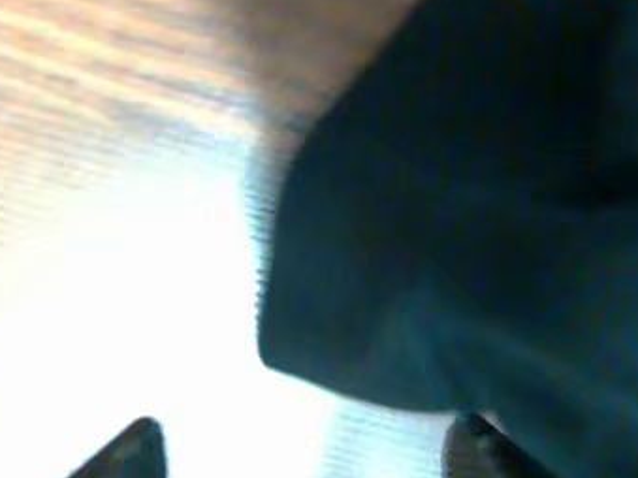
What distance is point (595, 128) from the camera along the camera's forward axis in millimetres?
182

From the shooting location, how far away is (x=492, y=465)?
74 millimetres

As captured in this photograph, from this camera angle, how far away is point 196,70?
17.7 centimetres

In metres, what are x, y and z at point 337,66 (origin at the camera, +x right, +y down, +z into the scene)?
(0.005, -0.050, 0.178)

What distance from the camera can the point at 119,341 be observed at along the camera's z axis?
20.0 centimetres

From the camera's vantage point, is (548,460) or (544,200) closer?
(544,200)

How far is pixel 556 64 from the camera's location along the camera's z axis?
178mm

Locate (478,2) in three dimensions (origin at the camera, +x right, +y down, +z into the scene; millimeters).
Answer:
(45, -67, 173)

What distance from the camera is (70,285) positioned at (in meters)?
0.195

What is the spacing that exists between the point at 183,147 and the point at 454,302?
0.315 ft

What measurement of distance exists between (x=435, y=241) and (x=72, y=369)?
0.416 ft

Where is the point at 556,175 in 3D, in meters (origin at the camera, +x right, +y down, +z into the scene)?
(0.072, -0.019, 0.186)

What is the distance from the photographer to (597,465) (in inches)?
8.36

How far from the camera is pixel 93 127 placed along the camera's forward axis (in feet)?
0.595

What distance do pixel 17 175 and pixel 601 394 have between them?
198mm

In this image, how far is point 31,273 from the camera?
0.634 ft

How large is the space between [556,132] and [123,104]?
129 millimetres

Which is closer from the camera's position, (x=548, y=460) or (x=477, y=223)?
(x=477, y=223)

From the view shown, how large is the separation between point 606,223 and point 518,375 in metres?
0.056

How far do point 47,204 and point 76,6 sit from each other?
6.0 cm
